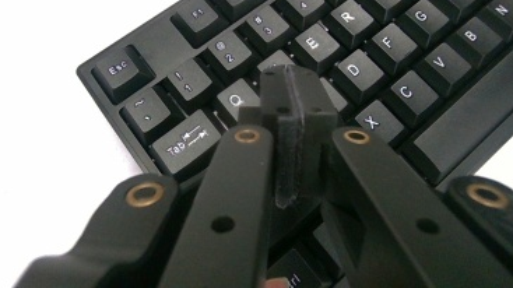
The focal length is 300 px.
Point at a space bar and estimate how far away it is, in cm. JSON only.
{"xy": [448, 140], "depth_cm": 10.7}
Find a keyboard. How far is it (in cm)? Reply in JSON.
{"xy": [421, 32], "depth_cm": 11.9}
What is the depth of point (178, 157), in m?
0.103
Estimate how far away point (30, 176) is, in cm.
12.2
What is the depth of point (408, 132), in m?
0.111
